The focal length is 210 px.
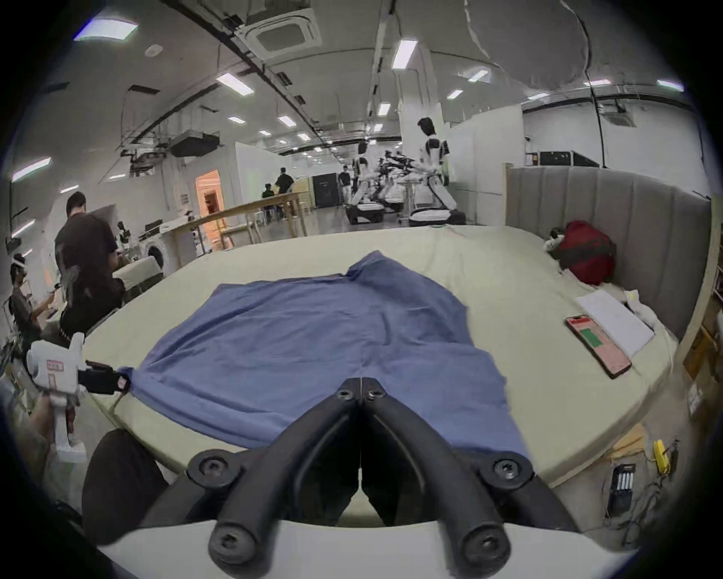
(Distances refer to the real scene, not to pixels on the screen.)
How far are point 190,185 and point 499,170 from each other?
349.30 inches

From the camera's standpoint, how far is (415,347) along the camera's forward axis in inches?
11.19

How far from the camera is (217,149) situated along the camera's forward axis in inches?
197.58

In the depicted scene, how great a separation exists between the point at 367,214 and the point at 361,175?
2.366ft

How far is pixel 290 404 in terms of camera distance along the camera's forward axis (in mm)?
228

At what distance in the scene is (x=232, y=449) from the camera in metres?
0.174

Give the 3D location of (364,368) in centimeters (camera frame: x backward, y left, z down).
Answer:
(-27.2, -0.4, 10.5)

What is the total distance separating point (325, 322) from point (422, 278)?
209 millimetres

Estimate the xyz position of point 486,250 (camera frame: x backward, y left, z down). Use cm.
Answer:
(-66.3, -44.1, -13.8)

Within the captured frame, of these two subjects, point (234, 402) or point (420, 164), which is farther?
point (420, 164)

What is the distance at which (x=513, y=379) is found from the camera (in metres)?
0.223

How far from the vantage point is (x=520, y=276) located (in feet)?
1.528

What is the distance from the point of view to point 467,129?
8.043 feet

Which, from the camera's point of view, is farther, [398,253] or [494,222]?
[494,222]

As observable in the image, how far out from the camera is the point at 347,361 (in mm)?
290

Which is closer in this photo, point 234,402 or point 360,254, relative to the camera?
point 234,402

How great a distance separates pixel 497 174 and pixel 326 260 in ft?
9.321

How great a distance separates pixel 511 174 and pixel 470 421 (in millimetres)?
1245

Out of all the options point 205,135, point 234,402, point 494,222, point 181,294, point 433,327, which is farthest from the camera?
point 205,135

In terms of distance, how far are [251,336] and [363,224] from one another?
146.39 inches

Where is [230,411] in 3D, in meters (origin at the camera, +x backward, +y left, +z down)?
(-0.211, 0.168, 0.156)

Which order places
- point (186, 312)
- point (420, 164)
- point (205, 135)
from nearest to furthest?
point (186, 312), point (420, 164), point (205, 135)

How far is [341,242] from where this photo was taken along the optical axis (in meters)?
0.941
